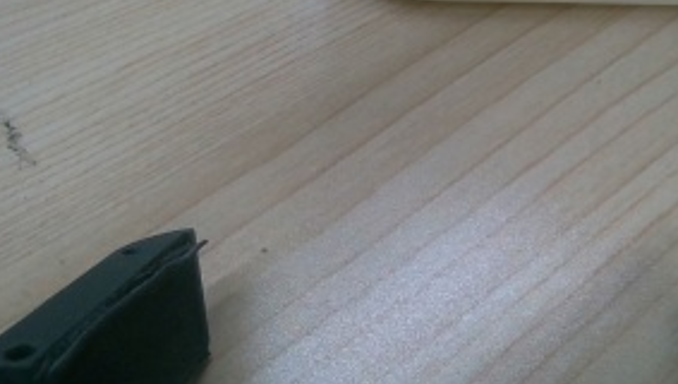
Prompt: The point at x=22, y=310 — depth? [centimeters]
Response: 10.7 centimeters

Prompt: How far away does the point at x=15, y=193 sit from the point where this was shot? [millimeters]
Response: 120 millimeters

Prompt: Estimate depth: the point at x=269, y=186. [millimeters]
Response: 114 millimeters

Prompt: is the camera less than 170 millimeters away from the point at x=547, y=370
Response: Yes

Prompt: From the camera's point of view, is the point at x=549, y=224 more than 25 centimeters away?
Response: No

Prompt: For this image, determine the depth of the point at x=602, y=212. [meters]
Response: 0.102 meters

